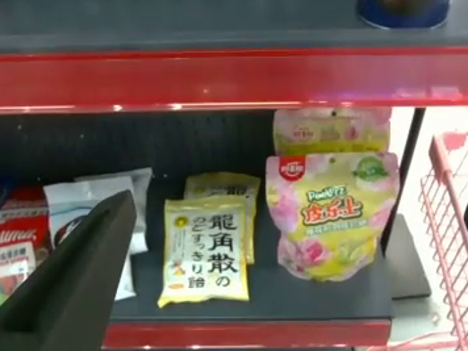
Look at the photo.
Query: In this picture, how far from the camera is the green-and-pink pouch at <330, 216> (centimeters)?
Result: approx. 58.1cm
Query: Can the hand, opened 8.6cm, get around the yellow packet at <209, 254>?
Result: no
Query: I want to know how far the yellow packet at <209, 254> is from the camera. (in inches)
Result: approx. 26.2in
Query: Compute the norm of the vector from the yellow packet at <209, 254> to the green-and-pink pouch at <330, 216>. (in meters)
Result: approx. 0.202m
